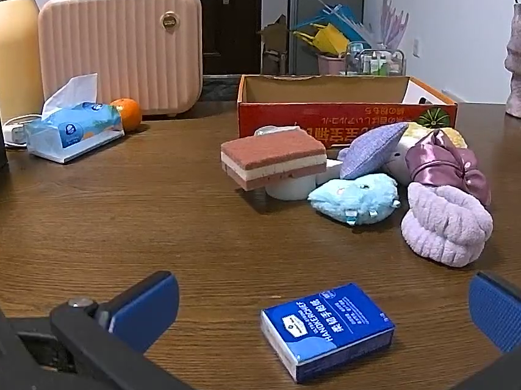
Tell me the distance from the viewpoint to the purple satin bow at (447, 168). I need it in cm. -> 45.6 cm.
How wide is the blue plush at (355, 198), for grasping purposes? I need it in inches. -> 1.8 in.
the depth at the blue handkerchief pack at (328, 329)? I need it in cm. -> 27.8 cm.
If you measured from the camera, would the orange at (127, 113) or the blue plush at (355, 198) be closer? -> The blue plush.
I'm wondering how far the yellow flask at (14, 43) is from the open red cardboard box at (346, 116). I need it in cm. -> 63.9 cm.
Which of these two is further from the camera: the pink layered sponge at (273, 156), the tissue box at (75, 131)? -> The tissue box.
